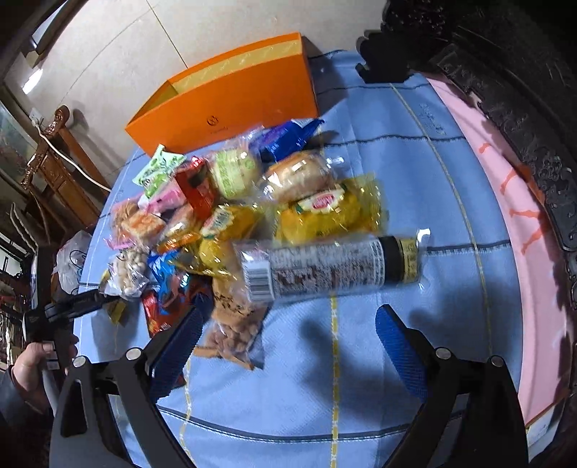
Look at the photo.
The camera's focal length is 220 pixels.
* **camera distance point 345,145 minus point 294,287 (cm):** 9.8
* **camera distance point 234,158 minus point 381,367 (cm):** 7.7
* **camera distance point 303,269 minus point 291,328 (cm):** -2.6
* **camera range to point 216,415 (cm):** 16.8
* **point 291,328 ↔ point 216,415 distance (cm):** 12.7
